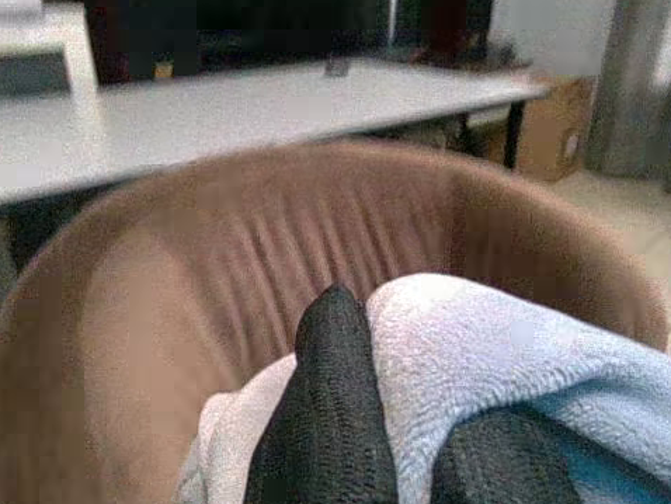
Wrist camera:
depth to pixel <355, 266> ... 820 mm
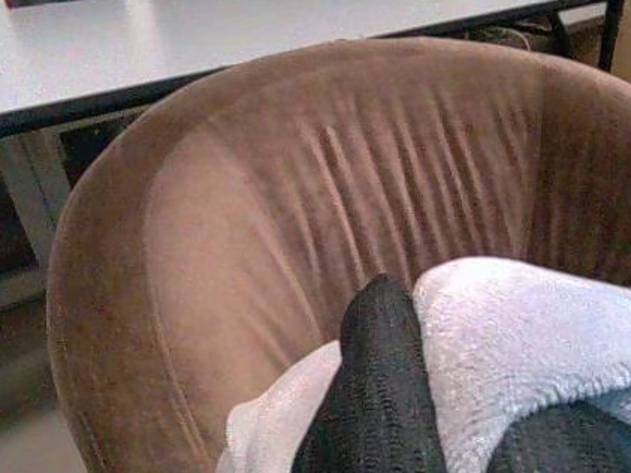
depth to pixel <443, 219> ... 797 mm
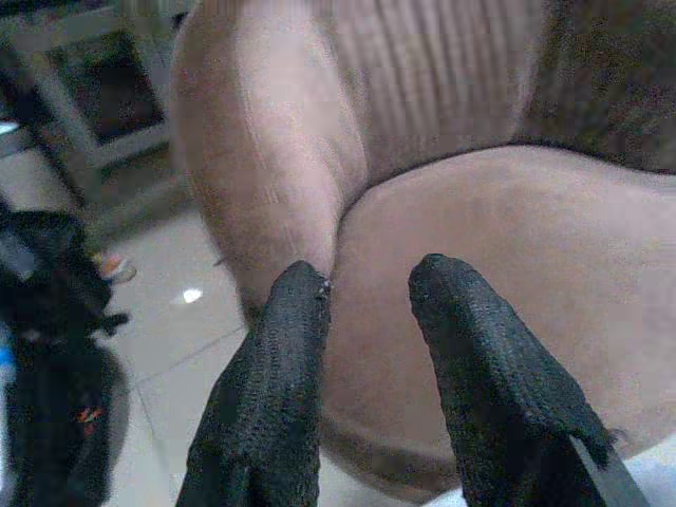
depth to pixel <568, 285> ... 548 mm
